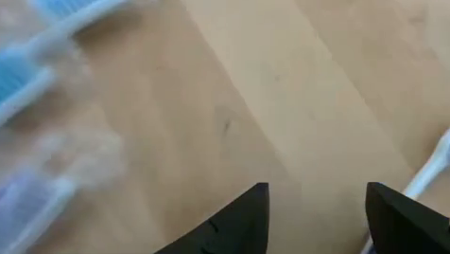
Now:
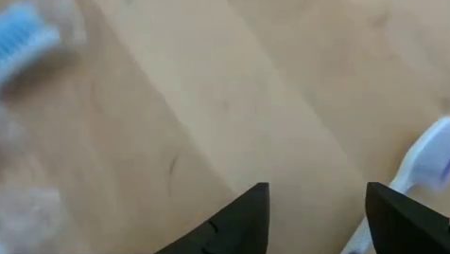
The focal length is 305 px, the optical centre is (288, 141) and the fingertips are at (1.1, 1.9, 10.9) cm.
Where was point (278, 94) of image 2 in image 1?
[326, 74]
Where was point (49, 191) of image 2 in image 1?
[112, 135]
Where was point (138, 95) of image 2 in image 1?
[198, 59]
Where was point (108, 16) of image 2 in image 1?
out of view
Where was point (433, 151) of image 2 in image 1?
out of view
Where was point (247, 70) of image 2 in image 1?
[298, 50]
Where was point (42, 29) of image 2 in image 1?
out of view
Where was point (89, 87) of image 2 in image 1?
[153, 47]
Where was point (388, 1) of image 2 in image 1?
[426, 3]
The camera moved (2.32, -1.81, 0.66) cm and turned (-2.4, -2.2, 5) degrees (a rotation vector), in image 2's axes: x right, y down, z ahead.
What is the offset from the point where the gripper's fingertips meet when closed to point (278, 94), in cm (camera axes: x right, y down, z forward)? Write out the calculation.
In image 1: (326, 74)
Lens distortion: small
With the camera's turn undone = (326, 74) rotated by (2.4, 2.2, -5) degrees = (332, 56)
Shift in x = 332 − 278 = 54 px
Pixels from centre = 332 − 288 = 44 px
Depth = (focal length × move right − pixels from centre × move ahead) / shift = (305 × 2.32 − 44 × 0.66) / 54 = (707.6 − 29.04) / 54 = 678.56 / 54 = 12.6 cm
Right of the camera = (x − centre x) × depth / focal length = (278 − 288) × 12.6 / 305 = -0.4 cm
Down from the camera = (y − centre y) × depth / focal length = (94 − 141) × 12.6 / 305 = -1.9 cm
Offset = (right, down, depth) − fingertips = (-0.4, -1.9, 12.6) − (1.1, 1.9, 10.9) = (-1.5, -3.8, 1.7) cm
Is that point where the fingertips would close? no
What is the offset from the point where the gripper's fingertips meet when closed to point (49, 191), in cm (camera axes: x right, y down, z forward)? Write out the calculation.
In image 1: (112, 135)
Lens distortion: small
With the camera's turn undone = (112, 135) rotated by (2.4, 2.2, -5) degrees = (127, 137)
Shift in x = 127 − 49 = 78 px
Pixels from centre = 127 − 288 = -161 px
Depth = (focal length × move right − pixels from centre × move ahead) / shift = (305 × 2.32 − (-161) × 0.66) / 78 = (707.6 − (-106.26)) / 78 = 813.86 / 78 = 10.4 cm
Right of the camera = (x − centre x) × depth / focal length = (49 − 288) × 10.4 / 305 = -8.1 cm
Down from the camera = (y − centre y) × depth / focal length = (191 − 141) × 10.4 / 305 = 1.7 cm
Offset = (right, down, depth) − fingertips = (-8.1, 1.7, 10.4) − (1.1, 1.9, 10.9) = (-9.2, -0.2, -0.5) cm
Is that point where the fingertips would close? no
